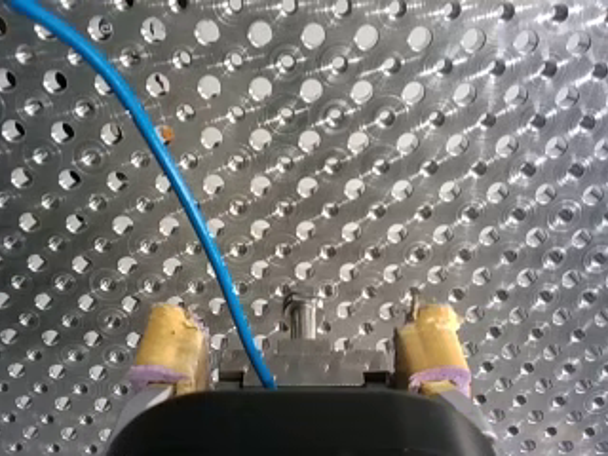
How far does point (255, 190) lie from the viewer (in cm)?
24.3

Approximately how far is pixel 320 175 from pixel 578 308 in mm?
137

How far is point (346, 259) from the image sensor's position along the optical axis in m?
0.255

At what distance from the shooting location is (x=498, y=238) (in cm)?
25.2

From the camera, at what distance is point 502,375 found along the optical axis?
0.282 meters

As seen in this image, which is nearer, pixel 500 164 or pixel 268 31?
pixel 268 31

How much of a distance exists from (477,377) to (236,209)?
0.145 meters

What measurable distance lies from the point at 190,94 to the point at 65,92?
49mm

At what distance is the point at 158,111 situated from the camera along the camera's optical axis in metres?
0.228

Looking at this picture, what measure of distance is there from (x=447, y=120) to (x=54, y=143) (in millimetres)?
159

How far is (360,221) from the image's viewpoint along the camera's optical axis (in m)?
0.248

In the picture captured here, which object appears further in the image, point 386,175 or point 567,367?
point 567,367

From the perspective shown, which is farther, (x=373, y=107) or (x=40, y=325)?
(x=40, y=325)

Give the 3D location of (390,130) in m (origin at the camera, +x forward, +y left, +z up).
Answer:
(0.232, -0.035, 0.039)

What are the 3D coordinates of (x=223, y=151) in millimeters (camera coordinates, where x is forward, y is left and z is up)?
(235, 33, 32)

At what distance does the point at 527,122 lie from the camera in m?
0.231

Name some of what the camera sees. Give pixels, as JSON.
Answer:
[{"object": "blue cable", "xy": [177, 185]}]

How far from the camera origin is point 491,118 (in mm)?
232
